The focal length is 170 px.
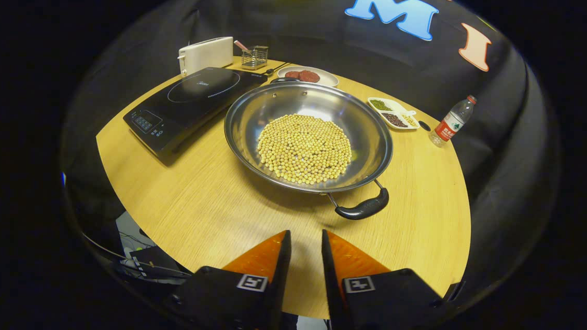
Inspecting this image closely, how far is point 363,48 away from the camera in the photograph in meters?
0.462

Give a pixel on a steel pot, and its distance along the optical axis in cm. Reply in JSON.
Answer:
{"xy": [308, 103], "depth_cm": 34.3}

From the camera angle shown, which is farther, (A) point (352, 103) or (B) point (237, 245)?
(A) point (352, 103)

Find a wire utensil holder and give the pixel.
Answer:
[255,56]

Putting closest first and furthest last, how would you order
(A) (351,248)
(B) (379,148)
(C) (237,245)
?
1. (A) (351,248)
2. (C) (237,245)
3. (B) (379,148)

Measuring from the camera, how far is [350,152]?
0.288 m

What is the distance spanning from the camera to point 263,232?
0.195m

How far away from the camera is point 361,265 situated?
84 mm

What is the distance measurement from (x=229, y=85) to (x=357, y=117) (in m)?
0.303

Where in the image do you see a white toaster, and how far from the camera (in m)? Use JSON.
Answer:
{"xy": [205, 54], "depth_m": 0.419}

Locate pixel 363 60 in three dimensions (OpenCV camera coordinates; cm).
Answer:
(27.2, -48.3, 50.6)

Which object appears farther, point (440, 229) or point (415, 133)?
point (415, 133)

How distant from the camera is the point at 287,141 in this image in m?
0.290

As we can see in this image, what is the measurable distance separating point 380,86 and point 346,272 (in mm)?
737

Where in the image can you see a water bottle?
(451, 121)

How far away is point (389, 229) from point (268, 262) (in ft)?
0.657

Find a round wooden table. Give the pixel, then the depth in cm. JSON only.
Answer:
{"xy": [210, 206], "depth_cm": 20.8}

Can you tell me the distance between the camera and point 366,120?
0.935ft

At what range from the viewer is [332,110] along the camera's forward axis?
0.336 meters

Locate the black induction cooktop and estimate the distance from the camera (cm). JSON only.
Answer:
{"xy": [194, 98], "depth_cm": 29.6}

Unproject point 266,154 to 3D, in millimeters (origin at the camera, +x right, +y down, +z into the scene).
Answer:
(-45, -19, 271)

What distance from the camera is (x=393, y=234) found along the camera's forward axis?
0.200 m

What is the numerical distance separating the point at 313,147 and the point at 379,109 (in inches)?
11.70
